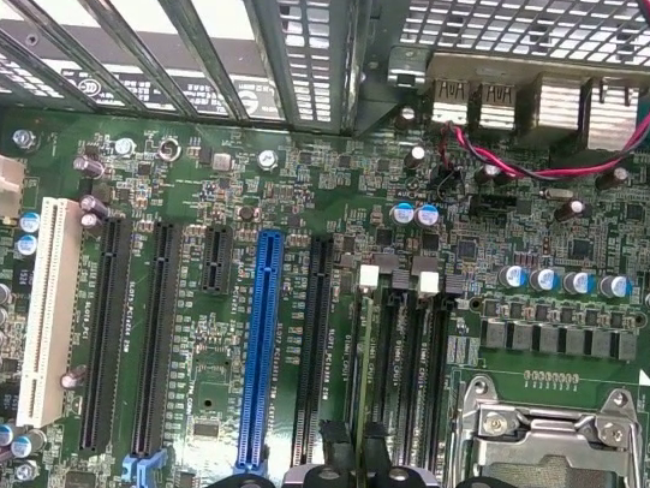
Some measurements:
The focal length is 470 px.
Operator: What depth does the camera see the spot at (374, 373) at?
a. 7.3 inches
b. 2.7 inches
c. 1.7 inches
d. 4.5 inches
Robot: a
Operator: Tell me if the spot at (391, 195) is beyond 10 inches from the camera.
a. No
b. Yes
Robot: a
Operator: Of the spot at (224, 323) and the spot at (367, 47), which is a longer way from the camera?
a. the spot at (367, 47)
b. the spot at (224, 323)
Robot: b
Operator: depth of the spot at (105, 166)
a. 15.3 inches
b. 1.9 inches
c. 3.8 inches
d. 7.6 inches
Robot: d
Operator: what depth is the spot at (586, 454) at
a. 12.3 inches
b. 6.9 inches
c. 22.0 inches
d. 3.9 inches
Robot: b
Operator: Depth estimate for the spot at (427, 283), please.
a. 12.1 inches
b. 6.7 inches
Robot: b
